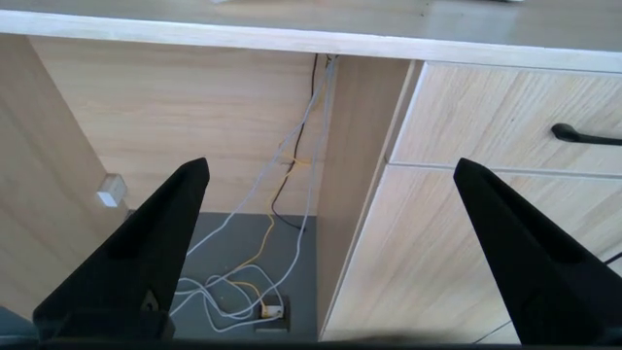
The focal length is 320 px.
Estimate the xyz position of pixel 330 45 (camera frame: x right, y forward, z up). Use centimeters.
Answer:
(1.4, 25.1, 10.5)

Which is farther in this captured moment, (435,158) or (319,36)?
(435,158)

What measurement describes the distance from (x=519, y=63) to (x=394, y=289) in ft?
1.490

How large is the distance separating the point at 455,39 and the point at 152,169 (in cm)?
109.3

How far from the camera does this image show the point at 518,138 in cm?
32.6

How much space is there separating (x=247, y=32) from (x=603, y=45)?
0.280 meters

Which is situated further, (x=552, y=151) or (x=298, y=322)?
(x=298, y=322)

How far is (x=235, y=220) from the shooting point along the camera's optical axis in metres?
1.266

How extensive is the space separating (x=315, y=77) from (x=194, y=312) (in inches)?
32.38

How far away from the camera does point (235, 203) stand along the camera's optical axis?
124.7 centimetres

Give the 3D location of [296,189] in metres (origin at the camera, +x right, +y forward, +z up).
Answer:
(-0.055, 1.170, -0.027)

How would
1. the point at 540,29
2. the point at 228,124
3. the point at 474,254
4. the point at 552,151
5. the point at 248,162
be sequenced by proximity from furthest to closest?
the point at 248,162, the point at 228,124, the point at 474,254, the point at 552,151, the point at 540,29

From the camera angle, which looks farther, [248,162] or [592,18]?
[248,162]

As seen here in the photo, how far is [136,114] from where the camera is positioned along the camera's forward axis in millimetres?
953

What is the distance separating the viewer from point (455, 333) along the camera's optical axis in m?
0.796

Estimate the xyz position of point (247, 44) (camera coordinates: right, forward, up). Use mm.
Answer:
(-50, 252, 106)

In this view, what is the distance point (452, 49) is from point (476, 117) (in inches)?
3.16

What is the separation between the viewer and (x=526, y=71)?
271mm

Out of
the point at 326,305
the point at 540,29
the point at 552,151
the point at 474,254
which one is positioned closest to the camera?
the point at 540,29

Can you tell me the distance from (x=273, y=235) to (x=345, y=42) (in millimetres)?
1042

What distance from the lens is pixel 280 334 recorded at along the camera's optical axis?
3.407ft

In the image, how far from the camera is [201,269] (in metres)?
1.143

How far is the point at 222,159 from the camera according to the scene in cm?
108.2
